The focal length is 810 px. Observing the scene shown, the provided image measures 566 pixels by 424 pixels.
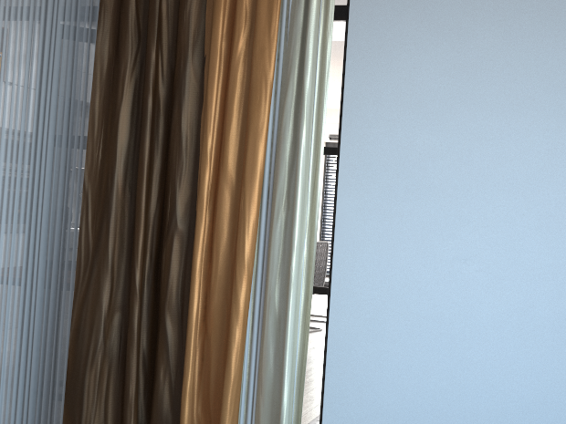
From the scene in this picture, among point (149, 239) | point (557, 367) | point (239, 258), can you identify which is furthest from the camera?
point (149, 239)

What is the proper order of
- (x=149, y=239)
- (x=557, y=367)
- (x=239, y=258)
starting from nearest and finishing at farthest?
(x=557, y=367) < (x=239, y=258) < (x=149, y=239)

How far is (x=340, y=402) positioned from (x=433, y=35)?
4.13ft

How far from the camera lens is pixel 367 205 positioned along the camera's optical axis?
2.69m

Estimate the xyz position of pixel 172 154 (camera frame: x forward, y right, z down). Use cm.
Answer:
(280, -38, -20)

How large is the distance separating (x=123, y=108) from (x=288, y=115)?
0.58 metres

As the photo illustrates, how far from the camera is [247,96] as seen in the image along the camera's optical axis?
2762 millimetres

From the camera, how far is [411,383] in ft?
8.63

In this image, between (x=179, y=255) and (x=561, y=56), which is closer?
(x=561, y=56)

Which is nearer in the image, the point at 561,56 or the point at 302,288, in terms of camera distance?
the point at 561,56

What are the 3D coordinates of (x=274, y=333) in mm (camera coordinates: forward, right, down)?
(2699, -27, 402)

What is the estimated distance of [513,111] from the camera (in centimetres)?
253

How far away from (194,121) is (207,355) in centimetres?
80

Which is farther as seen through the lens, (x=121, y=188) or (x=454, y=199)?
(x=121, y=188)

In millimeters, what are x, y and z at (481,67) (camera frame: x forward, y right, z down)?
(2564, 641, -466)

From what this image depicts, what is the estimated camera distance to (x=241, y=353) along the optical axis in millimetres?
2689

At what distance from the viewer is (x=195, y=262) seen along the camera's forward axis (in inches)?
107

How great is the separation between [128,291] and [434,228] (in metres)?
1.08

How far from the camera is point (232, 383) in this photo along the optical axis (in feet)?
8.75

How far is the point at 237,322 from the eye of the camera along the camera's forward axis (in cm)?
267

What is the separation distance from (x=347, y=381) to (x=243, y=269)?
512mm

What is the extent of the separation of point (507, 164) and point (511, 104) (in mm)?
193

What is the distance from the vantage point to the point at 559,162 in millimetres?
2478
